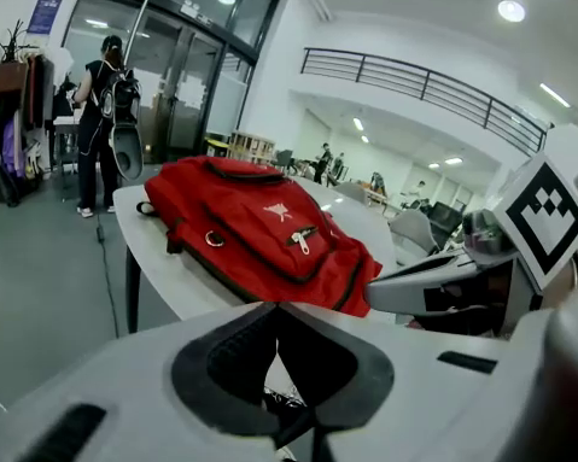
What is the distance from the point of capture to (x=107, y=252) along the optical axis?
3.010 ft

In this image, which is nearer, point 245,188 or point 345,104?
point 245,188

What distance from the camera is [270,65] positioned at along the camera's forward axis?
3024 mm

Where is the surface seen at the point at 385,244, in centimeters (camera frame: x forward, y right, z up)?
(62.5, 34.7, -5.2)

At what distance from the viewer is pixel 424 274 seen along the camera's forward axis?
133mm

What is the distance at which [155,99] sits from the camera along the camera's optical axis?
1.950 m

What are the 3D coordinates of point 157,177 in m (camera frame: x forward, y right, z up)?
(0.312, -0.272, 0.107)

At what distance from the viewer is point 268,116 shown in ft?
12.546

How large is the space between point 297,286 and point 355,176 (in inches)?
256.18

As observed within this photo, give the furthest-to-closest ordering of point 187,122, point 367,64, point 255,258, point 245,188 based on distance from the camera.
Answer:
point 367,64 > point 187,122 > point 245,188 > point 255,258

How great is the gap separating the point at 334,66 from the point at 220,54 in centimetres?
275.9

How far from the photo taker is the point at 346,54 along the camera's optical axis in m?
3.175

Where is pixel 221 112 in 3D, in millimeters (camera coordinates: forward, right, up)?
(3160, -1381, 2455)

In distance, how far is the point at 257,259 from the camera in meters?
0.271

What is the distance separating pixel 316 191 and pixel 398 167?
19.101 ft

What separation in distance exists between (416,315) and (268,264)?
19.3 cm

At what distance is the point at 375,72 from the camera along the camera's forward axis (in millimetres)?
3065

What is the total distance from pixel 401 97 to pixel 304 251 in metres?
4.606

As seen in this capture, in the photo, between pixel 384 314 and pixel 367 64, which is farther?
pixel 367 64

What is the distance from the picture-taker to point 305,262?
289 millimetres

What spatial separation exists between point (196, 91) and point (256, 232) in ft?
11.903

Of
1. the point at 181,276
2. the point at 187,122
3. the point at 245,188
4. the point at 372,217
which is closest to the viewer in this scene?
the point at 181,276

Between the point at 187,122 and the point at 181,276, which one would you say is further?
the point at 187,122
